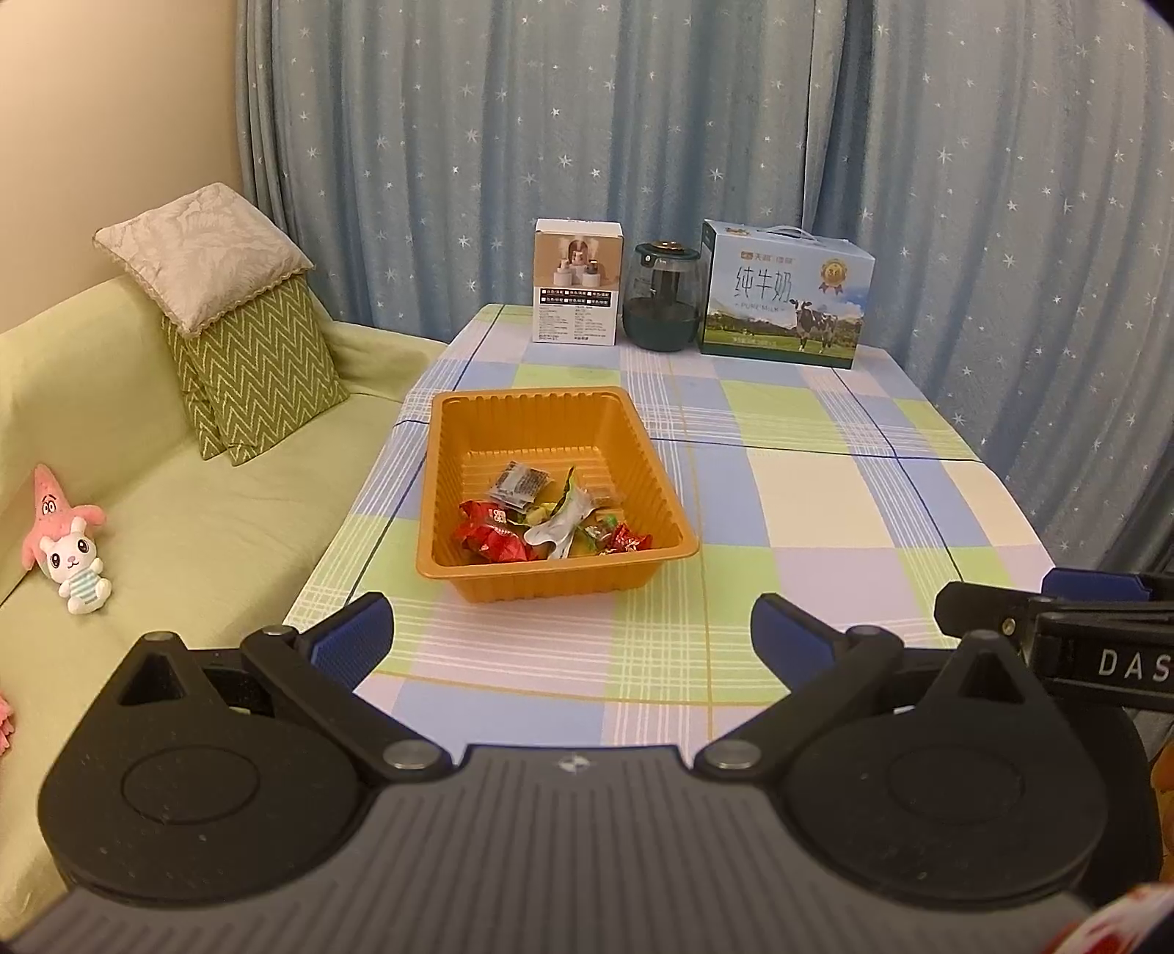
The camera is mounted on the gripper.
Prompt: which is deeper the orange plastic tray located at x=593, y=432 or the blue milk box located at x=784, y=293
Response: blue milk box

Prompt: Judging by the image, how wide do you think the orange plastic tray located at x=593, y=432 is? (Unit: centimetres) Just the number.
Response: 21.5

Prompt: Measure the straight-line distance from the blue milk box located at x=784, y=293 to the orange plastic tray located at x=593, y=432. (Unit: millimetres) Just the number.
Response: 426

